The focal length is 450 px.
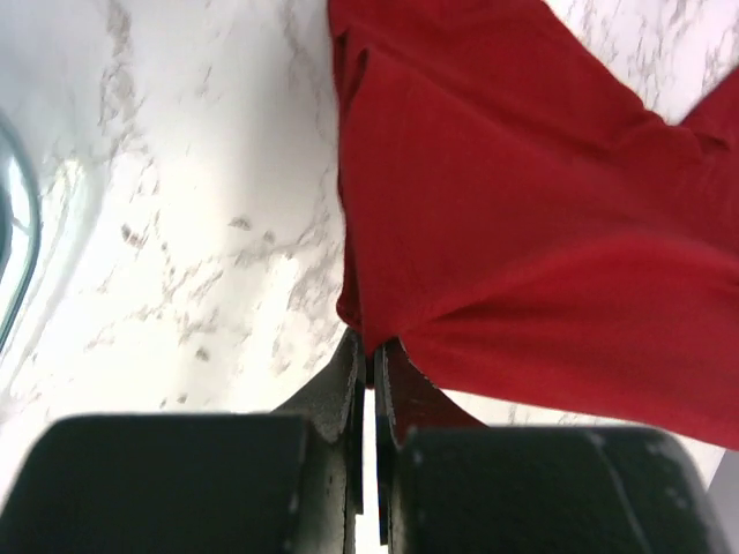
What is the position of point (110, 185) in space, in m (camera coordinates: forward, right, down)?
(0.256, -0.151, -0.053)

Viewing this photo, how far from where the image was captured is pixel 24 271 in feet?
0.815

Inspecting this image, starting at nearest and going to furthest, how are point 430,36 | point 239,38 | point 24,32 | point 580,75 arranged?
point 24,32
point 239,38
point 430,36
point 580,75

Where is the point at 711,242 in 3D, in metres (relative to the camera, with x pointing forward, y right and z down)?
(0.421, 0.316, -0.034)

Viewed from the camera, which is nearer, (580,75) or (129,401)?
(129,401)

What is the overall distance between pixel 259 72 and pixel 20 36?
0.385 feet

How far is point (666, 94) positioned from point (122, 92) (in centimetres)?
45.7

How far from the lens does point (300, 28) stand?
27.7 cm

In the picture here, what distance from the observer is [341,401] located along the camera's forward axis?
0.282 feet

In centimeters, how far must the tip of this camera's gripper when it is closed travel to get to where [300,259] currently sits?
17.5

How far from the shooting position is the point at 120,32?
24.0 cm

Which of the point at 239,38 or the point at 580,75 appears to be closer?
the point at 239,38

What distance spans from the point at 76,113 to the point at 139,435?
271mm

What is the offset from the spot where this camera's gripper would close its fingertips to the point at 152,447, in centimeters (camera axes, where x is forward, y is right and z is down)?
(-11.6, -1.5, -0.6)

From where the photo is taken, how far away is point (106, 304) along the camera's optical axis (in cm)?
27.0

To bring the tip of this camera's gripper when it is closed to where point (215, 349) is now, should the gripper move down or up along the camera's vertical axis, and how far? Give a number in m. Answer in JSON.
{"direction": "down", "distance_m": 0.029}

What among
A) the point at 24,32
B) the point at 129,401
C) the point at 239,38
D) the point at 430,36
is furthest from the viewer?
the point at 430,36

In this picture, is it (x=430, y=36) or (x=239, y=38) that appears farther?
(x=430, y=36)

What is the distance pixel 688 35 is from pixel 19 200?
0.548 meters

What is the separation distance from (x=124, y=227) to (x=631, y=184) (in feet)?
1.308

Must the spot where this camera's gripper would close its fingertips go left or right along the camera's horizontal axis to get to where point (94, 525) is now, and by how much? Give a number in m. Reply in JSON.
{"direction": "left", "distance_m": 0.017}

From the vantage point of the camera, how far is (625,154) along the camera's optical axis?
15.61 inches

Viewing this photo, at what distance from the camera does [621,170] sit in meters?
0.394

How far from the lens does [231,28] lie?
0.261 meters

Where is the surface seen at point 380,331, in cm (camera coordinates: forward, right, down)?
(13.6, 0.1, 1.6)

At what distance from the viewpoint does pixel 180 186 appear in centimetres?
27.1

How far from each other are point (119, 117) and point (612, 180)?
14.55 inches
